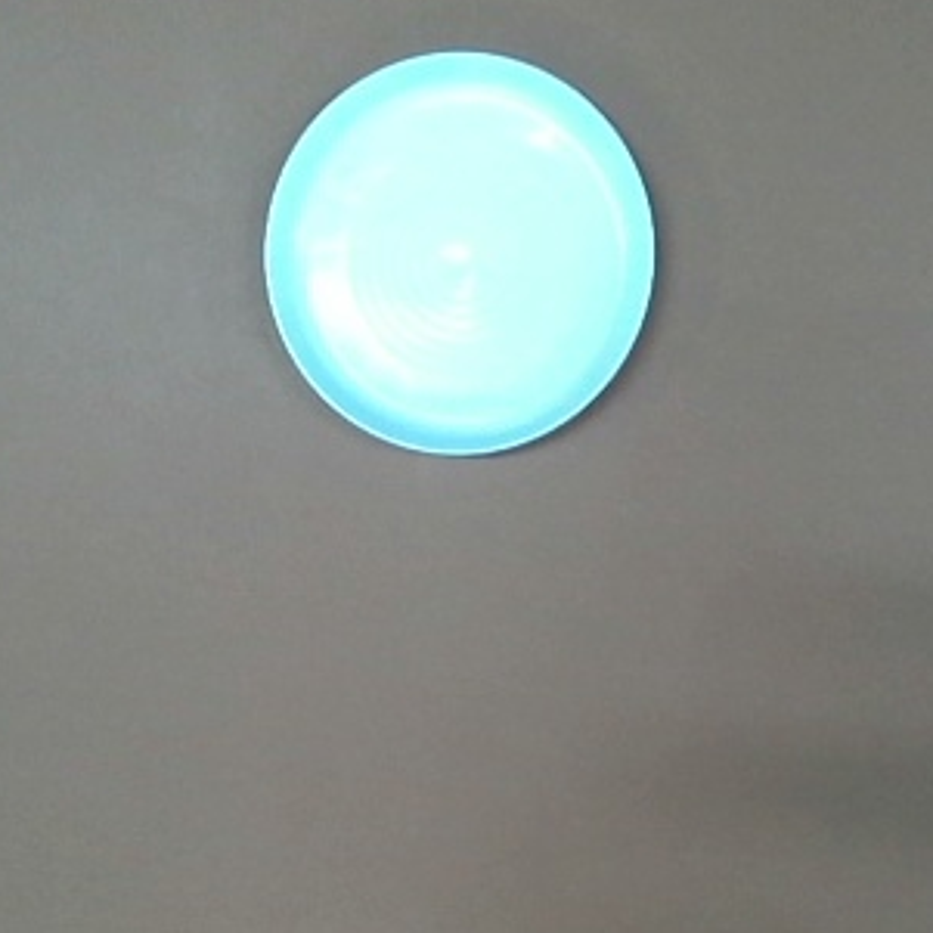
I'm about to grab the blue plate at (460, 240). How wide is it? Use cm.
Approximately 18.4 cm.
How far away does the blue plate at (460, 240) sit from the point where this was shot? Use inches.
Approximately 22.6 in.
